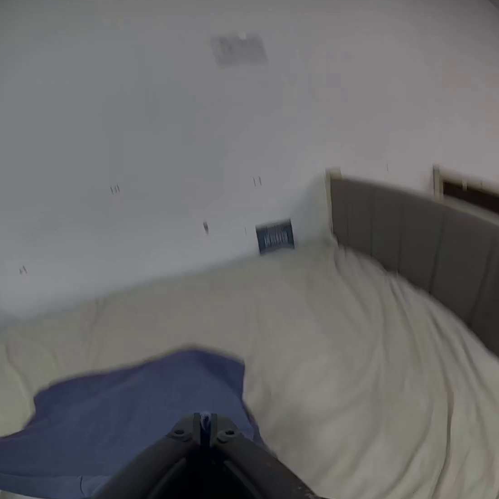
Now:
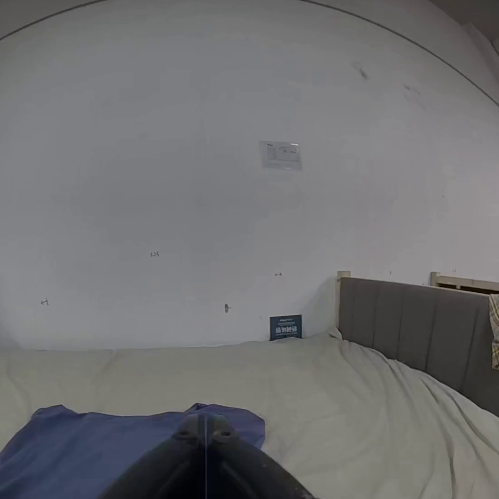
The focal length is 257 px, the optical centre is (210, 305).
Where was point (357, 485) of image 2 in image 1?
[345, 443]
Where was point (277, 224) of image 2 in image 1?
[247, 125]
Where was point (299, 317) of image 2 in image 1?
[288, 223]
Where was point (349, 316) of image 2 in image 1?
[344, 221]
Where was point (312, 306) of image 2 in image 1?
[302, 210]
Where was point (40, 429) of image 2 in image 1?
[42, 414]
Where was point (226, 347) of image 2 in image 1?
[213, 270]
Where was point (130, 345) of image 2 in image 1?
[117, 286]
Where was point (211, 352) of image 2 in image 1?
[197, 279]
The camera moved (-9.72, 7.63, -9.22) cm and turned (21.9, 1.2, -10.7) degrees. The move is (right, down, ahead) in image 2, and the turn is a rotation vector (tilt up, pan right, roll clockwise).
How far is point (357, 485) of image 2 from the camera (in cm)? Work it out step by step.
Match in image 1: (345, 443)
Lens distortion: too large to triangulate
Depth ~ 33.7 cm
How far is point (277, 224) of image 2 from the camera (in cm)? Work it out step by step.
Match in image 1: (247, 125)
Lens distortion: too large to triangulate
Depth ~ 123.1 cm
